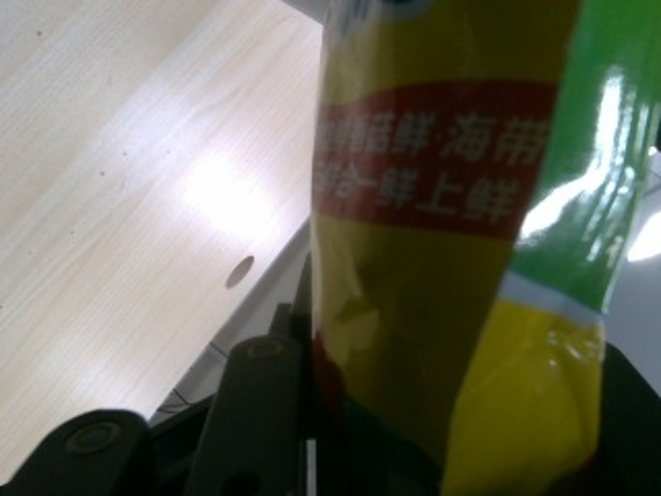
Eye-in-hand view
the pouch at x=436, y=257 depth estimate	55 mm
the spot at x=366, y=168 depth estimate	60 mm
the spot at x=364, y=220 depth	60 mm
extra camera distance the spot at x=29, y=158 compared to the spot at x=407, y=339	172 mm
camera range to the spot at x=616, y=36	47 mm
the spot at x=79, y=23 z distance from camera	203 mm
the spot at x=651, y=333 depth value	2091 mm
